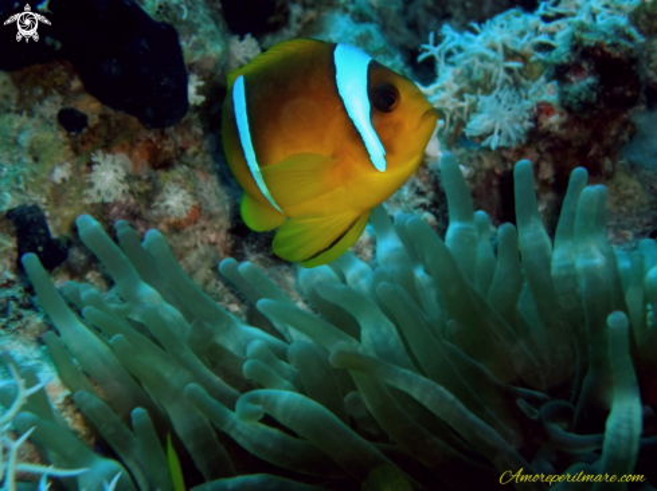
Q: what depth is point column 614, row 112 at
In inches, please. No need to be exact. Leave out the unit.
A: 9
Q: How far does the camera sit from the clownfish seen at column 319, row 144 in inches? No need to be exact. Leave out the unit.
A: 6
Q: How distant is point column 614, row 112 from the clownfish seen at column 319, row 144 in inches? No need to be exact. Leave out the unit.
A: 5
Q: Tell me how far into the scene point column 575, row 75 sits, measured from the camera. In inches, please. No need to be exact. Leave out the unit.
A: 9
Q: Compared with point column 245, row 83, is point column 90, row 167 closer to the camera? Answer yes or no.
A: No.
Q: Give an estimate of the distance between point column 90, row 167 and point column 575, row 75. In inches, please. No need to be exact. Leave out the unit.
A: 7
